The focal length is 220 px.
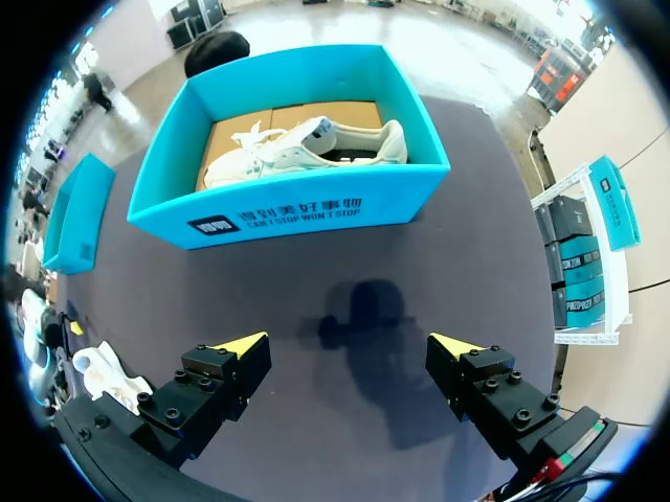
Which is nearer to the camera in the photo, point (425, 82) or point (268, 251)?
point (268, 251)

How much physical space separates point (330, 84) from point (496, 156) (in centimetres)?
37.9

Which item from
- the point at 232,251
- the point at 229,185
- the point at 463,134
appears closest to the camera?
the point at 229,185

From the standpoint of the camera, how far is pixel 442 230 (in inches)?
12.65

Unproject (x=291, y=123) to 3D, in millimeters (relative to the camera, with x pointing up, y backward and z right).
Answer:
(250, -348, -109)

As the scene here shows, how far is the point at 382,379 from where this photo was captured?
0.889ft

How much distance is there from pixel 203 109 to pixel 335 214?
1.232 feet

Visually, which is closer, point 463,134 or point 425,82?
point 463,134

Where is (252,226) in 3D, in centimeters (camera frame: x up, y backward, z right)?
(3.9, -25.6, -12.2)

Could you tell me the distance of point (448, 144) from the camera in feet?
1.191

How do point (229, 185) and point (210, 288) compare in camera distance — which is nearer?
point (229, 185)

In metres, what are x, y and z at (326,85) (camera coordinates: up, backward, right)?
(0.327, -0.323, -0.045)

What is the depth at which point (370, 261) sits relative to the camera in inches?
12.03

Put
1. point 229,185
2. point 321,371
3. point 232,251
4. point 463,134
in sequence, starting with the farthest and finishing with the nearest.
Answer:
point 463,134, point 232,251, point 321,371, point 229,185

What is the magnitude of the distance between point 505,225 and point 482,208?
0.059m

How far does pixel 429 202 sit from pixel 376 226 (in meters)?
0.101

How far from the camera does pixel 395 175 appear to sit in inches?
7.44

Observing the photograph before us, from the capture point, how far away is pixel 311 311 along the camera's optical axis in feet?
0.942

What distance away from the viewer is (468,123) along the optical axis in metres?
0.385

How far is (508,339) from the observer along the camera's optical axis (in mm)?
288

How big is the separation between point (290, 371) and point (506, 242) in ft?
1.352

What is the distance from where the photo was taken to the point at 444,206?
33.1 centimetres

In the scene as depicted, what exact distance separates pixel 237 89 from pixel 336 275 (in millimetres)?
395
